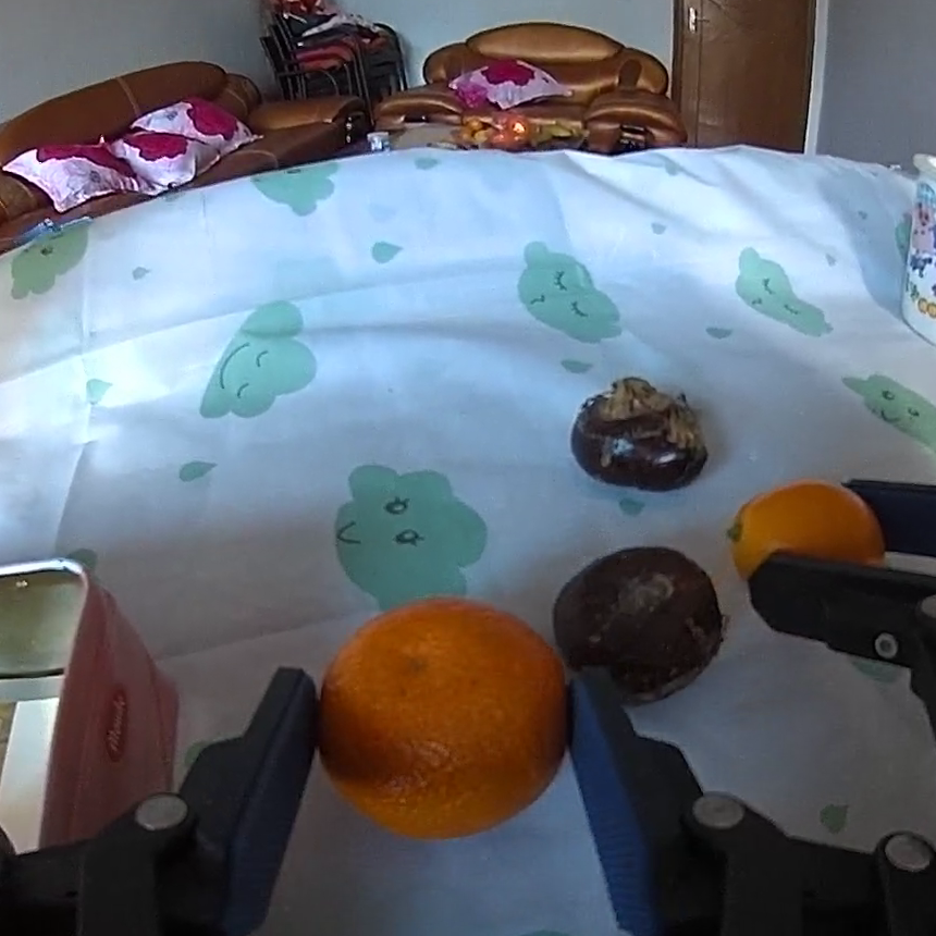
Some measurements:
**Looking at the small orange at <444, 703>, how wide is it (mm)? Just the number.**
43

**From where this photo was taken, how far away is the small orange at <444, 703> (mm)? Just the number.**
107

